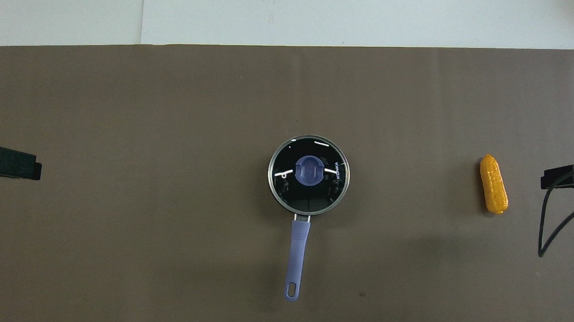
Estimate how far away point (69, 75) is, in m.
0.924
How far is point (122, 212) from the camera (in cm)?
85.9
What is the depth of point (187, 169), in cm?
88.7
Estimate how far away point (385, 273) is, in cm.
85.7
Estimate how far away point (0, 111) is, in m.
0.901
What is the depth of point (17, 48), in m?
0.929
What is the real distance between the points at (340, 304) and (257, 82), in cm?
56.6
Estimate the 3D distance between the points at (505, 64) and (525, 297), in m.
0.564
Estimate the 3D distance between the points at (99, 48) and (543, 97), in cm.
110.8
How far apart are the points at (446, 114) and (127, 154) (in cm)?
77.3
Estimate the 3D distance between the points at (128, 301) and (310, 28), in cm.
78.1
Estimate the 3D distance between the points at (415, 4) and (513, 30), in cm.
25.5
